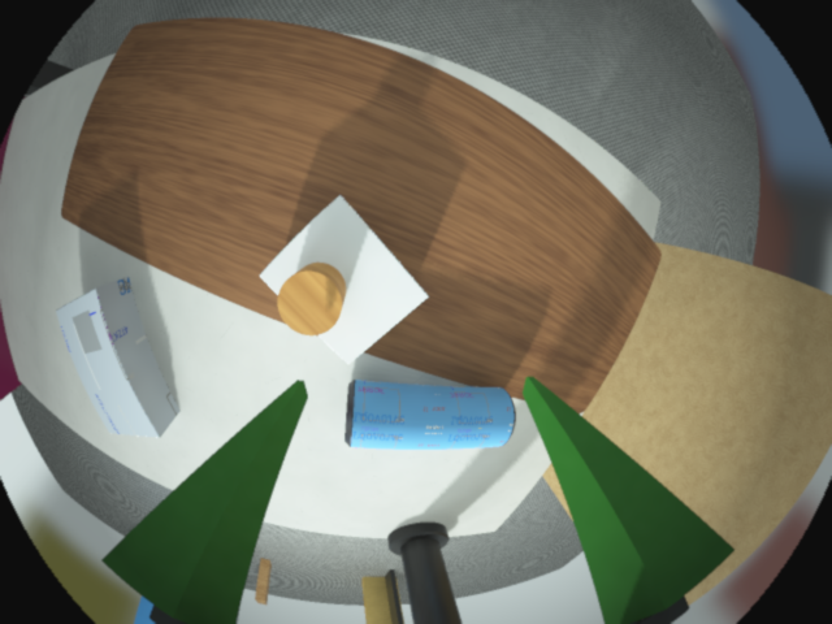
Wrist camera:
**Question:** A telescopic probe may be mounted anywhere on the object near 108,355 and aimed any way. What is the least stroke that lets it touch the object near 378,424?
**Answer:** 7.2 inches

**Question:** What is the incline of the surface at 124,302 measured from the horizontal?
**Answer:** 90 deg

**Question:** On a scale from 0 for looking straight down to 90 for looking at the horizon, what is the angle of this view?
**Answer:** 21 deg

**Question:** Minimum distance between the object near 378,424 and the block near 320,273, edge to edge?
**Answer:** 1.0 inches

